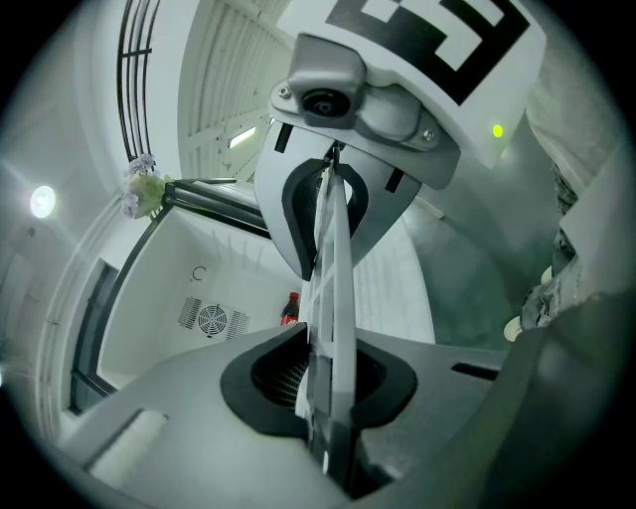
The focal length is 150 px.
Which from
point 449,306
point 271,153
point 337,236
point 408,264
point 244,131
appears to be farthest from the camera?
point 244,131

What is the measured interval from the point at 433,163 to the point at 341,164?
0.05m

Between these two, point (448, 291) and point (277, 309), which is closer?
point (277, 309)

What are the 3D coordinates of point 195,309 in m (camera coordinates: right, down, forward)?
(-0.348, 0.163, 0.344)

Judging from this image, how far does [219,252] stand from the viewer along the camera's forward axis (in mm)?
369

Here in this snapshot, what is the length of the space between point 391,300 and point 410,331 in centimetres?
6.5

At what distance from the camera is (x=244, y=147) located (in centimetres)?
308.5

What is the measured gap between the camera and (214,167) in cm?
232.6

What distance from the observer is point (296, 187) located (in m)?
0.08

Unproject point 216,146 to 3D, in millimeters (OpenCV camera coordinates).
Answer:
(-1818, -1918, 2066)

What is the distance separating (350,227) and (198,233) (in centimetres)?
37.9

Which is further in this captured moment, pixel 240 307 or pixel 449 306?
pixel 449 306

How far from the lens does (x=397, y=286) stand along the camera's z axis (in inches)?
9.48

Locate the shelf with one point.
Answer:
(333, 289)

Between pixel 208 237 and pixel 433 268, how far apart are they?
1022 millimetres

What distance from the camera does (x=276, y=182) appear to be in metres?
0.08

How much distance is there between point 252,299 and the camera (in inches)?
17.01

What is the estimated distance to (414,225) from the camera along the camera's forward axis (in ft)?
3.09
